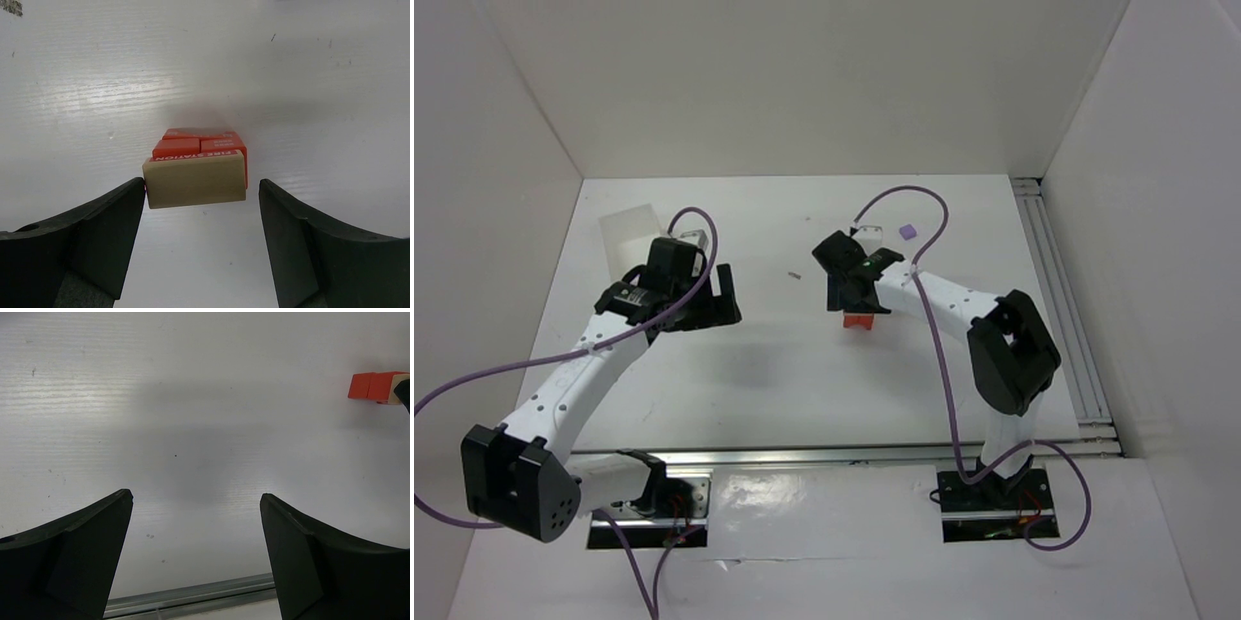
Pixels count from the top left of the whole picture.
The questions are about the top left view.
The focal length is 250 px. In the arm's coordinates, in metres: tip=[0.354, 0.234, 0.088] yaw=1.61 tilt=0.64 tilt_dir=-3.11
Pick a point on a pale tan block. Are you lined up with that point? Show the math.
Pale tan block: at (195, 179)
Spot straight below the gripper: (200, 184)
Offset right in the image ≈ -0.003 m
Offset up in the image ≈ 0.005 m
Image right, in the arm's axes = (cos(yaw), sin(yaw)) = (cos(1.61), sin(1.61)) = (-0.039, 0.999)
Image up, in the arm's axes = (-sin(yaw), cos(yaw)) = (-0.999, -0.039)
Move = offset right × image right + offset up × image up = -0.003 × (-0.039, 0.999) + 0.005 × (-0.999, -0.039) = (-0.005, -0.003) m
New position = tip + move = (0.354, 0.234) + (-0.005, -0.003) = (0.349, 0.231) m
Distance to move = √((-0.005)² + (-0.003)²) = 0.006 m
Lined up (within 0.02 m)? 0.006 < 0.02, so yes
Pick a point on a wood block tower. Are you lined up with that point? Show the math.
Wood block tower: at (204, 145)
Spot straight below the gripper: (200, 184)
Offset right in the image ≈ 0.002 m
Offset up in the image ≈ 0.019 m
Image right, in the arm's axes = (cos(yaw), sin(yaw)) = (cos(1.61), sin(1.61)) = (-0.039, 0.999)
Image up, in the arm's axes = (-sin(yaw), cos(yaw)) = (-0.999, -0.039)
Move = offset right × image right + offset up × image up = 0.002 × (-0.039, 0.999) + 0.019 × (-0.999, -0.039) = (-0.019, 0.001) m
New position = tip + move = (0.354, 0.234) + (-0.019, 0.001) = (0.335, 0.235) m
Distance to move = √((-0.019)² + 0.001²) = 0.019 m
Lined up (within 0.02 m)? 0.019 < 0.02, so yes
